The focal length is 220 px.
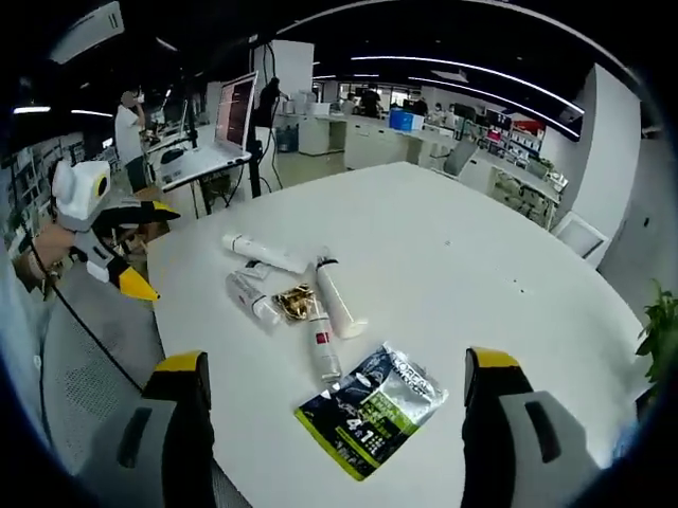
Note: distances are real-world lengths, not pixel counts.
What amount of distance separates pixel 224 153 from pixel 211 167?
10.4 cm

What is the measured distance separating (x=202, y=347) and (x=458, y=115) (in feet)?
19.455

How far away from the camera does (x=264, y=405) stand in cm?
20.7

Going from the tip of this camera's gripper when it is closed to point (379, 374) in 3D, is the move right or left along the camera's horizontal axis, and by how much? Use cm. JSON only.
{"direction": "right", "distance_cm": 4.2}

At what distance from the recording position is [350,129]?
275.2 cm

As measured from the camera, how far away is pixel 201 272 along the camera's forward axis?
0.369 meters

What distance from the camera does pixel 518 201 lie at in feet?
9.388

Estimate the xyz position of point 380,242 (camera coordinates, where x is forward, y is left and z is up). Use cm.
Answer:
(47.2, -9.4, 2.3)

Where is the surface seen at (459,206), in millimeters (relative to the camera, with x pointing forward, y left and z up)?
(669, -418, 160)

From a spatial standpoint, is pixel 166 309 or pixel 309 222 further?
pixel 309 222

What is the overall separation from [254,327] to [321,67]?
6111 mm

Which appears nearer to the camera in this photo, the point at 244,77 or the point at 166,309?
the point at 166,309

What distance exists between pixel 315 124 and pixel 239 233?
10.999 ft

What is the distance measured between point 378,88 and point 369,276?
5.904 metres

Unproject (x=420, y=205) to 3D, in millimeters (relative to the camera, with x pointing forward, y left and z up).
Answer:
(636, -253, 146)

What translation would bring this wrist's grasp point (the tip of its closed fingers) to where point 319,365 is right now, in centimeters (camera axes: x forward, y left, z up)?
(10.6, 3.1, -7.4)

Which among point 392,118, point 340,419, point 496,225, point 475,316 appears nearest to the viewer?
point 340,419

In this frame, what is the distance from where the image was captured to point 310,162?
3214 mm

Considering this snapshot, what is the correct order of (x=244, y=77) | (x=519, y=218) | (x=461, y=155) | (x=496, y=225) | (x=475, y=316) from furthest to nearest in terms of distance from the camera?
1. (x=461, y=155)
2. (x=519, y=218)
3. (x=496, y=225)
4. (x=244, y=77)
5. (x=475, y=316)

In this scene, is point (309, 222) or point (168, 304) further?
point (309, 222)

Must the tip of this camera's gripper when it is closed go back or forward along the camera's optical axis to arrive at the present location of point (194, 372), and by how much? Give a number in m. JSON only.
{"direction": "back", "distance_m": 0.058}

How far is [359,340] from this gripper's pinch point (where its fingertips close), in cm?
17.6

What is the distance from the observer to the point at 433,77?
3.873 m

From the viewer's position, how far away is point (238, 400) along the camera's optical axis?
0.207m

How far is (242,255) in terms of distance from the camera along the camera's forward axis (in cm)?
41.4

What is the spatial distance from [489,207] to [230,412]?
958 mm

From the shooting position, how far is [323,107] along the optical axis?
10.047ft
